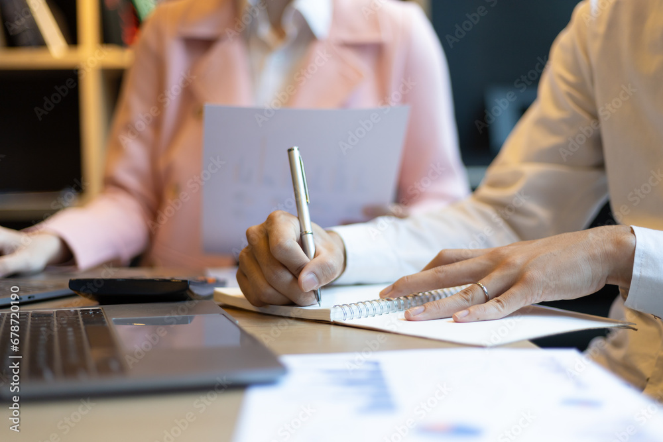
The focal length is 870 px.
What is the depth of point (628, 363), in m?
0.903
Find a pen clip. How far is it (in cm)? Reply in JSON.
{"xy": [304, 180], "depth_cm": 79.4}
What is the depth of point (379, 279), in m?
0.908
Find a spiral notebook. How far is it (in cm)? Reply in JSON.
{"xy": [443, 328], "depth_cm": 70.6}
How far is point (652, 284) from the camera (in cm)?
75.4
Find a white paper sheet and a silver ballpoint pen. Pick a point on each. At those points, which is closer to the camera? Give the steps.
White paper sheet: at (266, 174), depth ≈ 107.1 cm
Silver ballpoint pen: at (302, 205), depth ≈ 78.6 cm
Compare the depths: 78.6 < 107.1
Answer: silver ballpoint pen
